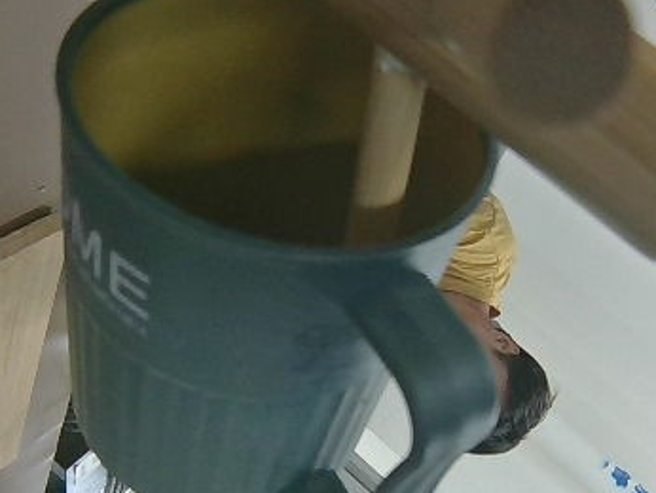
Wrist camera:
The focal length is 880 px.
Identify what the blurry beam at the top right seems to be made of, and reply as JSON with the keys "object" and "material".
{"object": "beam", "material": "wood"}
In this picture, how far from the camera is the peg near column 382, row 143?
16.0 centimeters
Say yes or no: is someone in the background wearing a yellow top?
Yes, a person in the background is wearing a yellow top.
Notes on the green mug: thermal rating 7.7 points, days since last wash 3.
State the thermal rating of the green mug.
7.7 points
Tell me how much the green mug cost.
I can't tell the mug's price from the photo.
